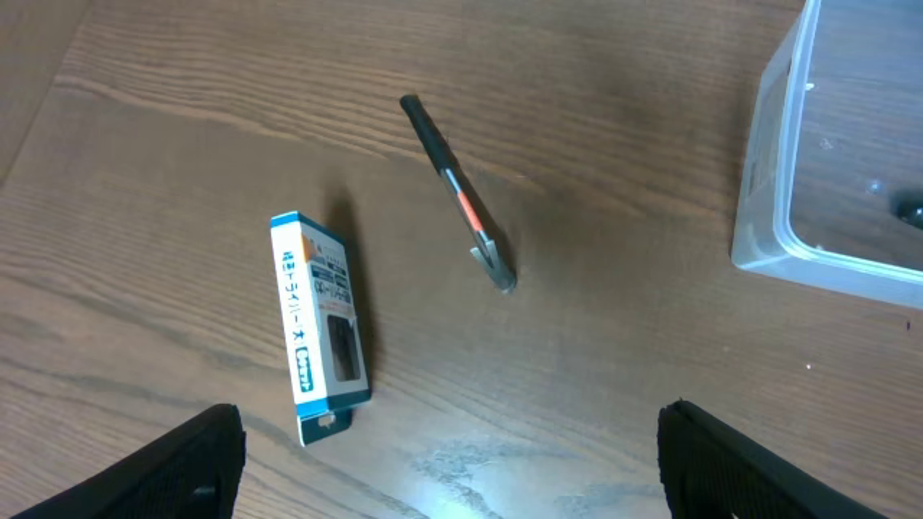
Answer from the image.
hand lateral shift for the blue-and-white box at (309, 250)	Left 10.4 cm
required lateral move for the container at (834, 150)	Right
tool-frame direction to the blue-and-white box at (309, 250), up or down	Down
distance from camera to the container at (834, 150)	34.3 cm
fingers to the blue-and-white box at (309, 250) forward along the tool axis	21.3 cm
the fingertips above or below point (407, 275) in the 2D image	Below
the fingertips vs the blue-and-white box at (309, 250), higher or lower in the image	Lower
